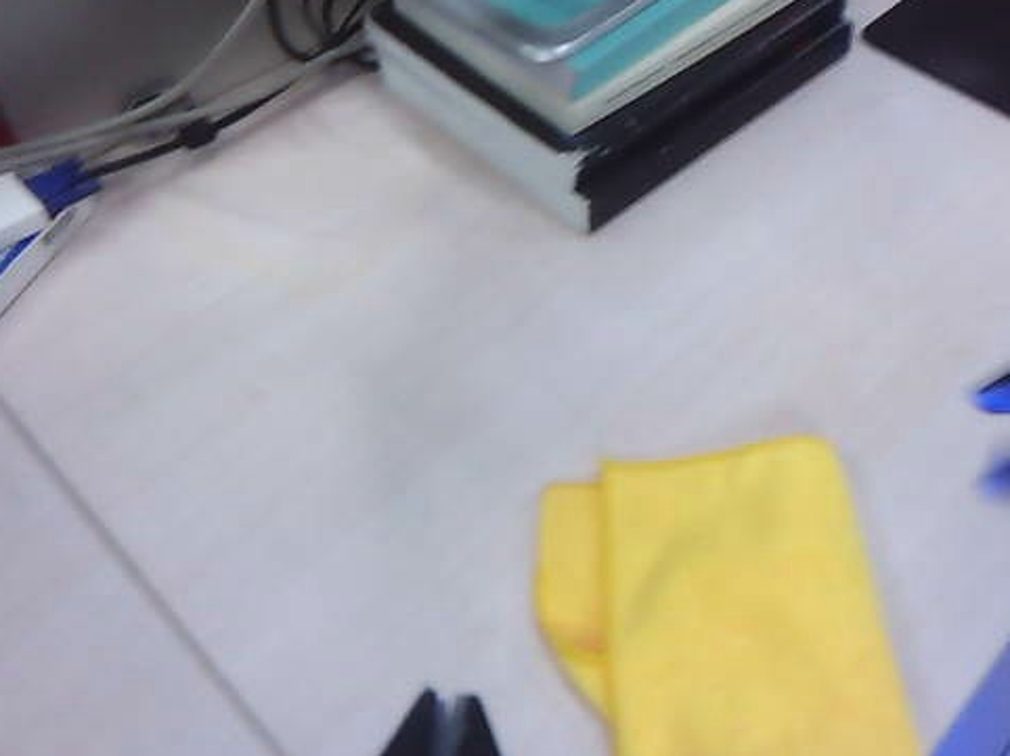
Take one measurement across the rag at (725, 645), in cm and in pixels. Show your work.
Physical size ≈ 14.4 cm
Endpoints: (578, 688), (880, 601)
Size in the image = √((880 − 578)² + (688 − 601)²) = 314 px
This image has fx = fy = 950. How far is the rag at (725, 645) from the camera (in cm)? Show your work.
Depth = focal length × physical size ÷ size in the image = 950 × 14.4 ÷ 314 = 43.6 cm
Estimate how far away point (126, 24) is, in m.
0.604
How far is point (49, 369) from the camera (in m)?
0.535
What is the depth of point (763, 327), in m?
0.571
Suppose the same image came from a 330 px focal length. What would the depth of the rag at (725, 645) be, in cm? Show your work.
Depth = focal length × physical size ÷ size in the image = 330 × 14.4 ÷ 314 = 15.1 cm
